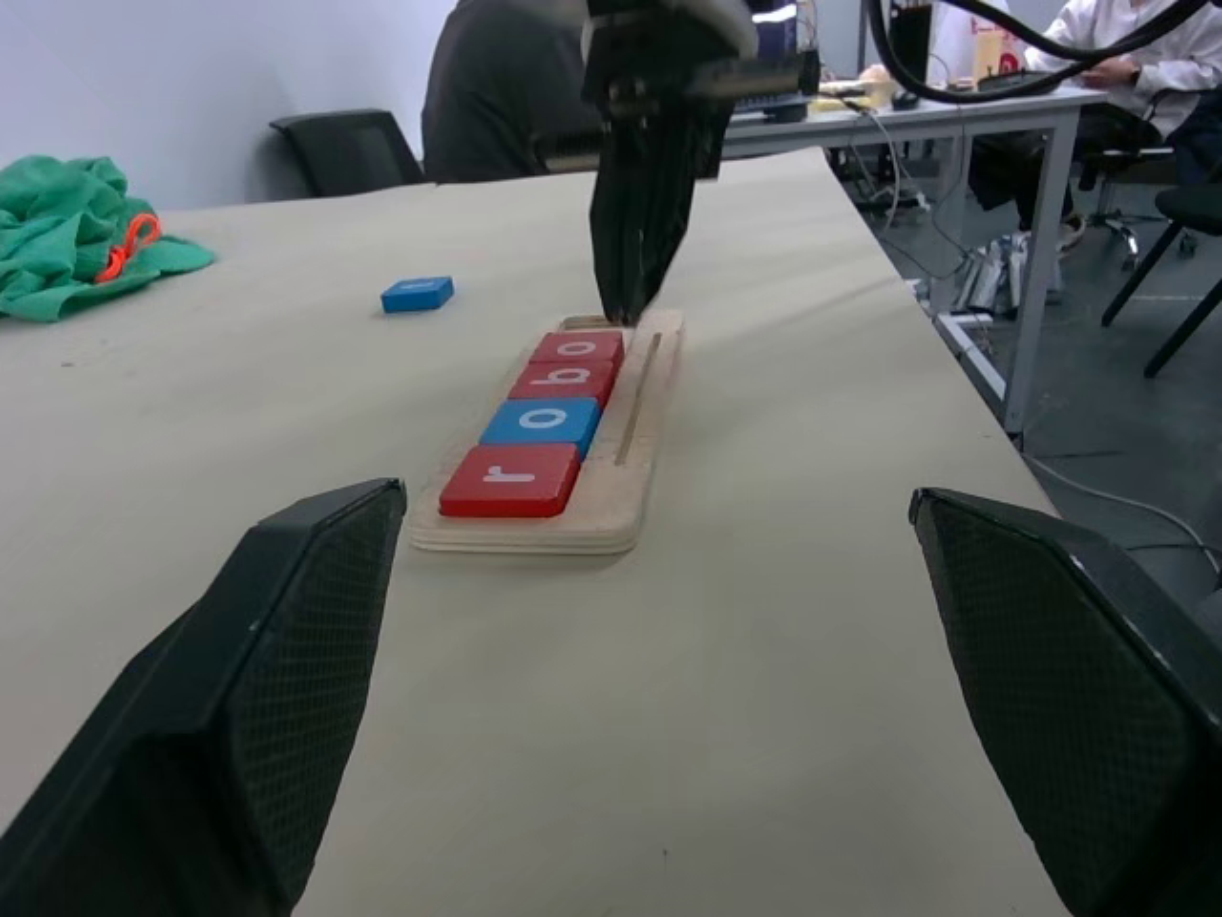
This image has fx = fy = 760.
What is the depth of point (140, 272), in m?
0.488
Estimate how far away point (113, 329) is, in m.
0.410
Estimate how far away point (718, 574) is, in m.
0.169
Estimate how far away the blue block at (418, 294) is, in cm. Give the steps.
Actual size ≈ 3.6 cm
Edge pixels: (380, 298), (453, 292)
Size in the image = √((453 - 380)² + (298 - 292)²) = 73 px
Distance = focal length · actual size / size in the image = 760 · 3.6 / 73 = 37.5 cm
